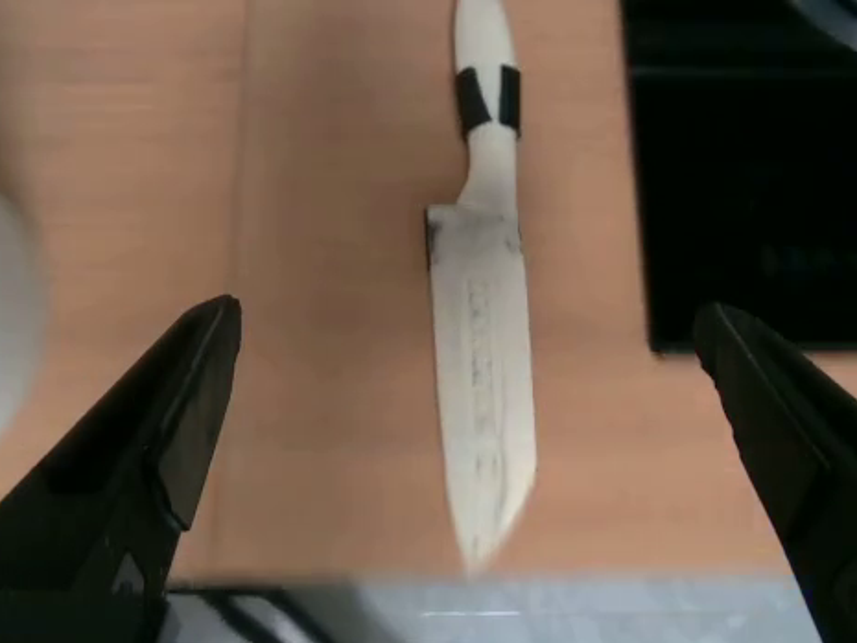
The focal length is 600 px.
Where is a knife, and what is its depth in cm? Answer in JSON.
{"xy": [483, 332], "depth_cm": 26.8}
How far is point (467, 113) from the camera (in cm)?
29.5
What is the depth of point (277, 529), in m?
0.259
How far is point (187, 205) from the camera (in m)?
0.296
